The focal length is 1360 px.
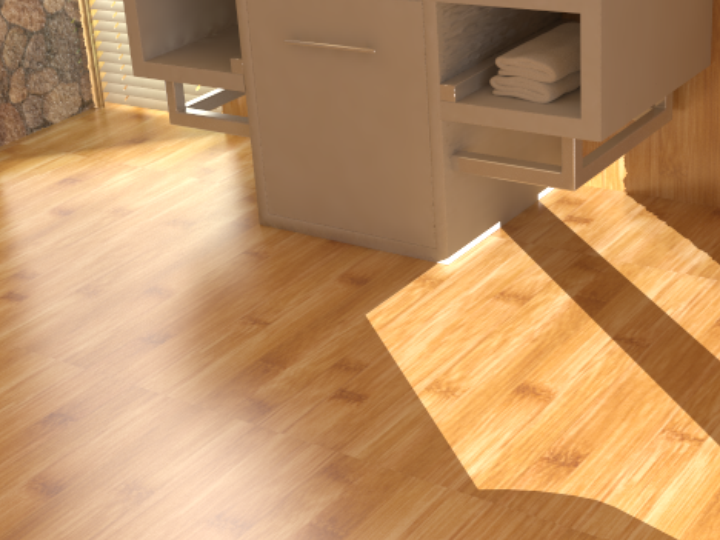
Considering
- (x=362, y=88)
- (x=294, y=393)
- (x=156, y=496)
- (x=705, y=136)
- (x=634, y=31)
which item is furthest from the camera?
(x=705, y=136)

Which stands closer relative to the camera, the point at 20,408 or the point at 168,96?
the point at 20,408

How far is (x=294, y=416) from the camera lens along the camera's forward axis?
223 cm

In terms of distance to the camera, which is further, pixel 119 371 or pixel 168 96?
pixel 168 96

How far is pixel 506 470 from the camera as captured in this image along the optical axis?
2055 mm

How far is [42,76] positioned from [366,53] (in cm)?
135

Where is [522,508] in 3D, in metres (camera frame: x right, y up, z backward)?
(0.23, -0.34, -1.96)

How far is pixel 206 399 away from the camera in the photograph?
7.56ft

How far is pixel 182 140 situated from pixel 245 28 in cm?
81

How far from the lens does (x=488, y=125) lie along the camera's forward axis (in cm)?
255

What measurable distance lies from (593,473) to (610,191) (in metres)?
1.11

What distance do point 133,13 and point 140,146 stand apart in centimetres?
62

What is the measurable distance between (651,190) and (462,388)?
908 millimetres

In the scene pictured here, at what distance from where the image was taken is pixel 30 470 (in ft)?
7.01

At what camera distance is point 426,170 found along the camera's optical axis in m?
2.67

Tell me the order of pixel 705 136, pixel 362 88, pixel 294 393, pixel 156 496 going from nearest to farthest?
pixel 156 496
pixel 294 393
pixel 362 88
pixel 705 136

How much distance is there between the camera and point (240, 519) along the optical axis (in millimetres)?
1980

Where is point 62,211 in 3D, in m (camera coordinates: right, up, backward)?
(-0.70, 0.14, -3.15)

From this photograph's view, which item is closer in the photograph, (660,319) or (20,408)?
(20,408)

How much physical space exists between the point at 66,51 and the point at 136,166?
0.53 meters

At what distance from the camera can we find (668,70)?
2617mm

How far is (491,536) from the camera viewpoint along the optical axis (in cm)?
191

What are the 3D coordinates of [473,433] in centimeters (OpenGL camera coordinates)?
(18, -25, -216)
